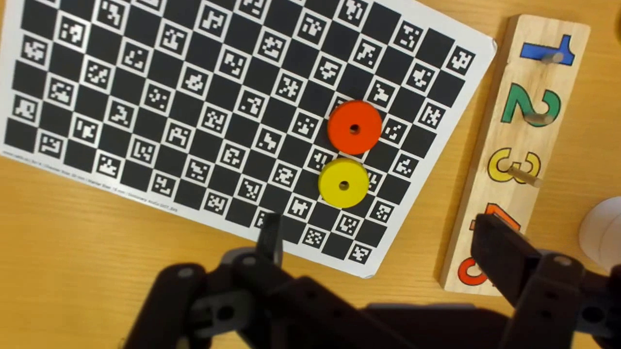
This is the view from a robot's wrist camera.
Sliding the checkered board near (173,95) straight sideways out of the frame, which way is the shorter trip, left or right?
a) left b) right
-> a) left
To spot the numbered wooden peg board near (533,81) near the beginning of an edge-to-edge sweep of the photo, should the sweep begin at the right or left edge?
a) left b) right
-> b) right
